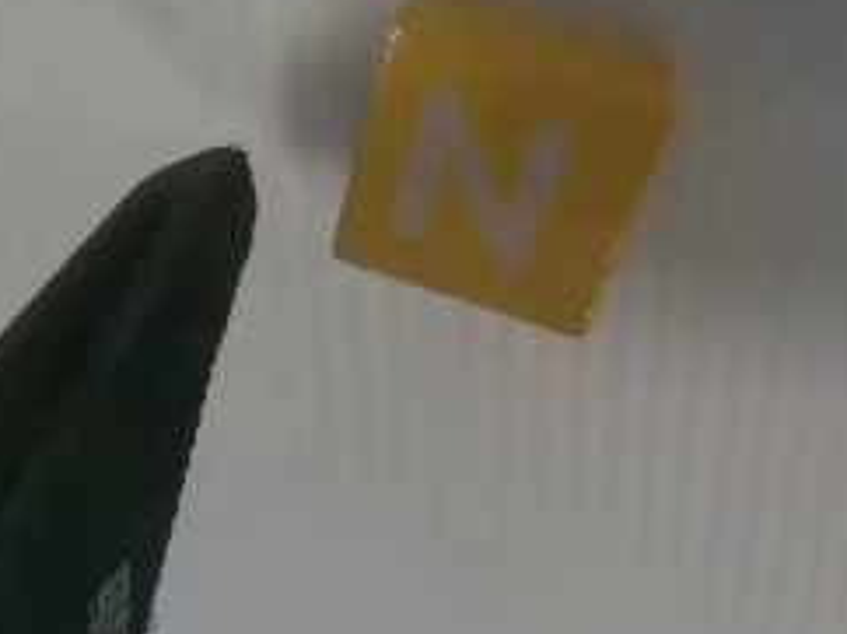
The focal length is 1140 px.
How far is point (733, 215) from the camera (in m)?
0.133
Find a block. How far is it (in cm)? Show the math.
Location: (526, 106)
Edges: (373, 113), (642, 203)
Size in pixels = sqrt((642 - 373)**2 + (203 - 113)**2) = 284 px
True size ~ 2.8 cm
Depth = focal length * true size / size in pixels = 1140 * 2.8 / 284 = 11.2 cm
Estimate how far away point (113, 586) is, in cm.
9.0
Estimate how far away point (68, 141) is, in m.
0.136
